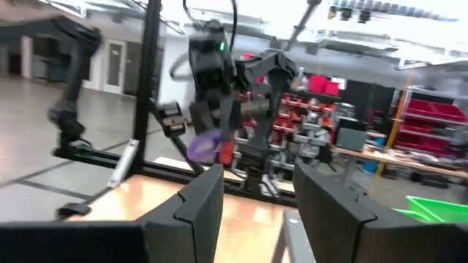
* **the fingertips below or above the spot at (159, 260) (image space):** above
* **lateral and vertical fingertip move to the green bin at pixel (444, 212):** 268 mm right and 153 mm down
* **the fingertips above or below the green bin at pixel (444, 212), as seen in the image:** above
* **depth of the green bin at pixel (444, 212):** 312 mm
